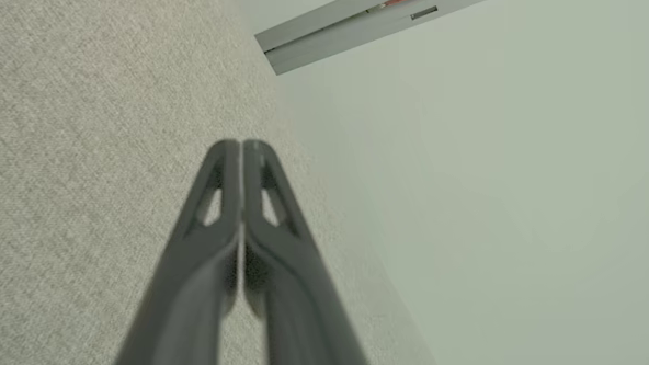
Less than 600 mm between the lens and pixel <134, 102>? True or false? true
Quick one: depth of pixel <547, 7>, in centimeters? roughly 72.1 cm
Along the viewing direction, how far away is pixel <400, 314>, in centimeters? roughly 60.1 cm
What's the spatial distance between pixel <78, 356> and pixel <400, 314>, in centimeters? roughly 45.7 cm
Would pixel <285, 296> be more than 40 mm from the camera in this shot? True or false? true
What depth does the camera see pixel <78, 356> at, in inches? roughly 7.1 in
